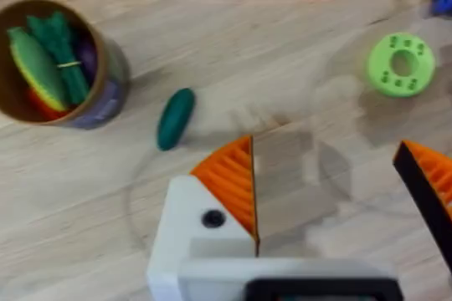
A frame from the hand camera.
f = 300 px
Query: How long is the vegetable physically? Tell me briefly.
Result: Roughly 3.6 inches.
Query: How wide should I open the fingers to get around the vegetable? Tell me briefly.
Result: 1.4 inches
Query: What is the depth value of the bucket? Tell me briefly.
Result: 14.3 inches or so.
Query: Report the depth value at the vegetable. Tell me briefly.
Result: Roughly 16.0 inches from the viewpoint.
